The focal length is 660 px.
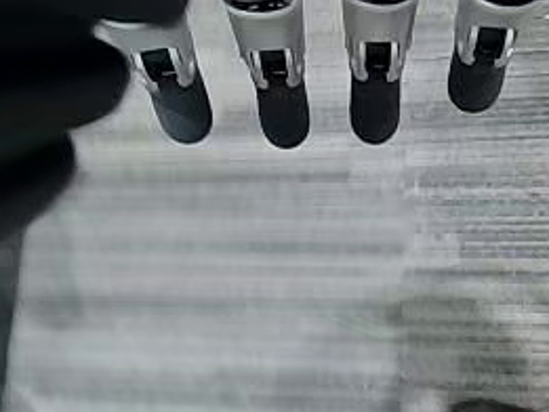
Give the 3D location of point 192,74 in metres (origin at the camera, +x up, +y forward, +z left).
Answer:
(0.034, 0.172, 0.021)

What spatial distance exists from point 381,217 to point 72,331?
0.358 meters

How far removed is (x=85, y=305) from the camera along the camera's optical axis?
748mm

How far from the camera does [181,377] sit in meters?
0.711

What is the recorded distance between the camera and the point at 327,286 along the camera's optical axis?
66.5cm

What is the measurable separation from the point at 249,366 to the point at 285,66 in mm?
582

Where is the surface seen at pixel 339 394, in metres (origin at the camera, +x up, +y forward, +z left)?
(-0.186, 0.659, -0.066)

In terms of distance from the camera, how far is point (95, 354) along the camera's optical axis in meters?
0.742

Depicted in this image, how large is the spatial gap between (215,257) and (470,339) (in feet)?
0.886

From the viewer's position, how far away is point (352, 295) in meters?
0.657

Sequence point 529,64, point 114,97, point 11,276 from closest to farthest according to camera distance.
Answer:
point 114,97
point 529,64
point 11,276

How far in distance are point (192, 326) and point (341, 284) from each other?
0.542 ft

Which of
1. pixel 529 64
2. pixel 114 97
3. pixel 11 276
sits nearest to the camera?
pixel 114 97

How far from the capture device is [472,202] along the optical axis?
0.627m

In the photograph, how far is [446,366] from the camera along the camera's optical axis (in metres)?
0.630

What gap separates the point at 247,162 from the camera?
27.31 inches

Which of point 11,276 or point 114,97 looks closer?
point 114,97

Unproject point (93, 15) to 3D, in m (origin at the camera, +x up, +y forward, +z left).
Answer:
(0.016, 0.056, 0.015)

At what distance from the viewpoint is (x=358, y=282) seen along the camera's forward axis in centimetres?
65.6

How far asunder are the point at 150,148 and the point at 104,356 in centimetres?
22.7

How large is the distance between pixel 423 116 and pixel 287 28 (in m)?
0.543

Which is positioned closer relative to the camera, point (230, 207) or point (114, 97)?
point (114, 97)
